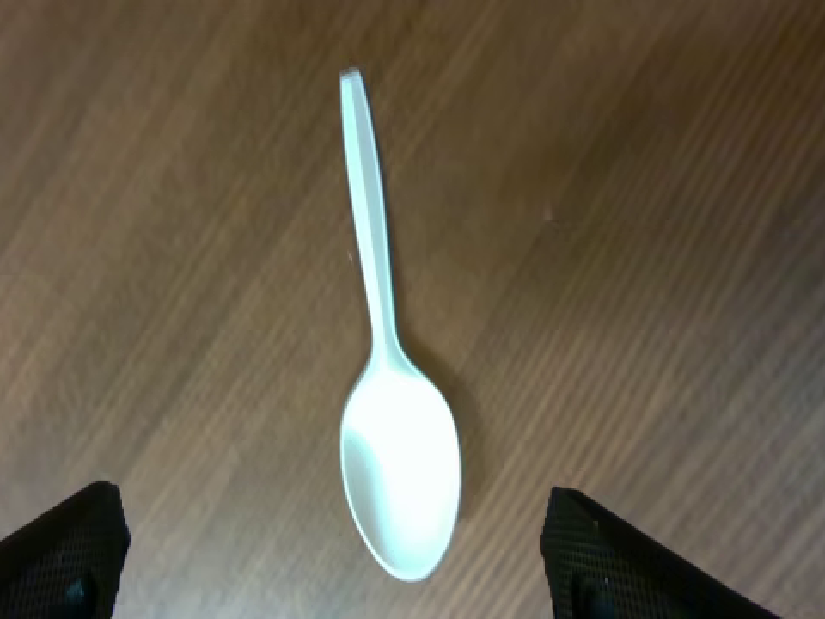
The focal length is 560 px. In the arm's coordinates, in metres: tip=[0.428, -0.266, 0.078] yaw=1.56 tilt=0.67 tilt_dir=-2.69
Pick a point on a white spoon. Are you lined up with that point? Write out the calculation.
White spoon: pixel (401, 453)
Spot straight below the gripper: (421, 462)
Error right in the picture ≈ -0.007 m
Error up in the picture ≈ 0.003 m
Picture right, in the arm's axes = (cos(yaw), sin(yaw)) = (cos(1.56), sin(1.56)) = (0.011, 1.000)
Picture up, in the arm's axes = (-sin(yaw), cos(yaw)) = (-1.000, 0.011)
Move = error right × picture right + error up × picture up = -0.007 × (0.011, 1.000) + 0.003 × (-1.000, 0.011) = (-0.003, -0.007) m
Goal = tip + move = (0.428, -0.266) + (-0.003, -0.007) = (0.425, -0.273) m
Distance to move = √((-0.003)² + (-0.007)²) = 0.008 m
Lined up (within 0.02 m)? 0.008 < 0.02, so yes
